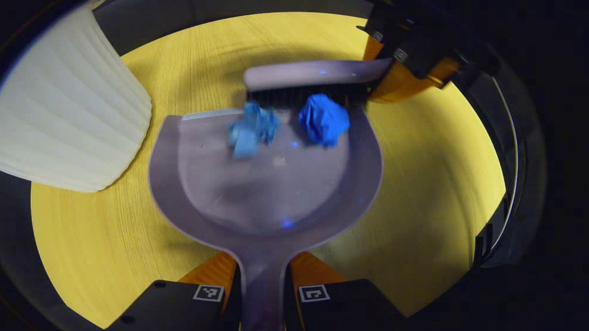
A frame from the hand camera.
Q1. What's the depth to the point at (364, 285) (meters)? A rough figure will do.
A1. Maybe 0.07 m.

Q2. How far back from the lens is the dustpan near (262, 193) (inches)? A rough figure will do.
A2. Roughly 6 in from the viewpoint.

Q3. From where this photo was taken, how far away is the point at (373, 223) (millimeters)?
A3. It's 182 mm away.

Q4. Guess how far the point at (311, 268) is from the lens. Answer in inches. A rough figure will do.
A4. 4 in, roughly.

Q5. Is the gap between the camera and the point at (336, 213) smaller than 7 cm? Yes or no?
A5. No.

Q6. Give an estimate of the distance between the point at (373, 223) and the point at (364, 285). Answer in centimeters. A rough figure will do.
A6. Around 12 cm, point to point.

